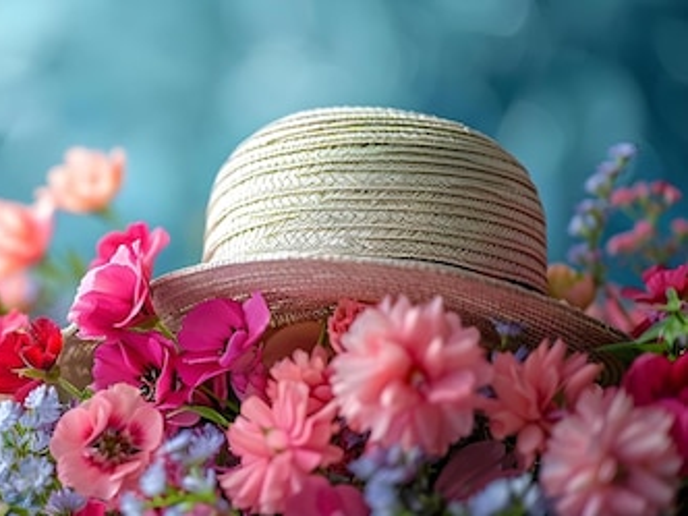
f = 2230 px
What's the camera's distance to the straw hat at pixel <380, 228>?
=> Roughly 145.4 centimetres
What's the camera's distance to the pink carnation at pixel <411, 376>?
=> Roughly 126.0 centimetres
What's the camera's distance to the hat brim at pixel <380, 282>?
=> Roughly 139.7 centimetres
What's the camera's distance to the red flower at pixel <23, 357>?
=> Roughly 145.6 centimetres
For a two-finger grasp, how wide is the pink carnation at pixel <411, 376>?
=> Roughly 8.8 centimetres
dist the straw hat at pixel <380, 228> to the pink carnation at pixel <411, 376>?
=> Roughly 21.2 centimetres
